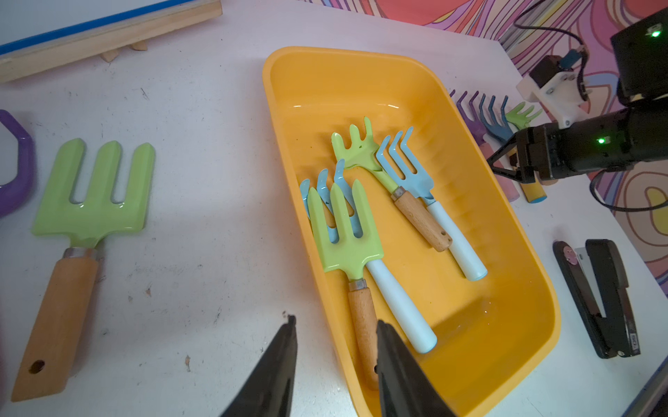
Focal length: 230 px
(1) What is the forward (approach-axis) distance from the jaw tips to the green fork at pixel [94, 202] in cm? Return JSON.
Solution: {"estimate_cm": 11.6}
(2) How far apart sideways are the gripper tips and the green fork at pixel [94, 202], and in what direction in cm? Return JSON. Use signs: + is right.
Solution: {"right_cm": -20.4}
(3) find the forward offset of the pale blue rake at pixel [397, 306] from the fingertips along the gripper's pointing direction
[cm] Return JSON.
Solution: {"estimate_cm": 10.6}
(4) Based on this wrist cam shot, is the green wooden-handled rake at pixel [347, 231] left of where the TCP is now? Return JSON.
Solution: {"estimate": false}
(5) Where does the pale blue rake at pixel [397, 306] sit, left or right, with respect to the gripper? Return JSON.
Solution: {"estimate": "right"}
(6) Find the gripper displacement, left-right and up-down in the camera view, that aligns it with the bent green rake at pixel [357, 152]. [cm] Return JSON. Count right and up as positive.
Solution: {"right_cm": 3.0, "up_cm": 0.9}
